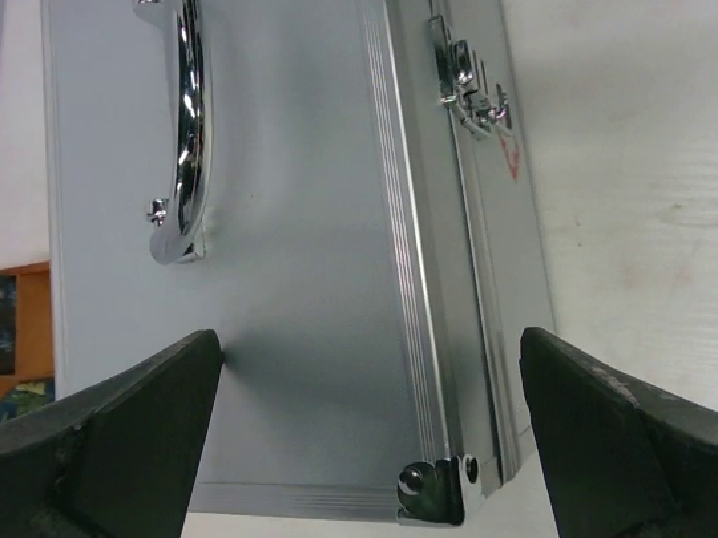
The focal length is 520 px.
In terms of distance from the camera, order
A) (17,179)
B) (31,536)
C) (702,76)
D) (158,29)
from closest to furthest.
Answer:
(31,536), (158,29), (702,76), (17,179)

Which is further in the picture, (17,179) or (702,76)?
(17,179)

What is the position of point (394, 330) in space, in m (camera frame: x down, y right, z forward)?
(0.015, 0.009, 0.126)

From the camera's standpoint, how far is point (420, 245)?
0.128 meters

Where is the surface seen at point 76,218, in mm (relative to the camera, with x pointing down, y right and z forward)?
(-19, -107, 200)

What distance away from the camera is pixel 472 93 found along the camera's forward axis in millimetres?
162

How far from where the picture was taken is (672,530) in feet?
0.235

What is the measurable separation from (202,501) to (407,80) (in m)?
0.132

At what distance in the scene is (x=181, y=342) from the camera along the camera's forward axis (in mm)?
132

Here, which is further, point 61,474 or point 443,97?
point 443,97

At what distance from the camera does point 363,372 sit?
129 millimetres

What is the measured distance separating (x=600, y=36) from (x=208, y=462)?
0.257 meters

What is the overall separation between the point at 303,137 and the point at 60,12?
0.140m

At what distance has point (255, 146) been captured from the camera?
0.512ft

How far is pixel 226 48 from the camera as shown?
166 mm

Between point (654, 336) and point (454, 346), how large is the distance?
149mm

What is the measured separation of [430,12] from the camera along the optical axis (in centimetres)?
15.9

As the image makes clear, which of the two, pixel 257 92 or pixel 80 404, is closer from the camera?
pixel 80 404

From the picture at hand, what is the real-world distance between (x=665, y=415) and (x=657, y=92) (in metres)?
0.208

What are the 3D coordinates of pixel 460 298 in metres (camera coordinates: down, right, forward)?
(0.008, 0.028, 0.143)

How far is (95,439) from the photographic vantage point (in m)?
0.083

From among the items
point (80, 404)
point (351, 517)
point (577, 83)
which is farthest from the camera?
point (577, 83)

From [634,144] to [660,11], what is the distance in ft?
0.209
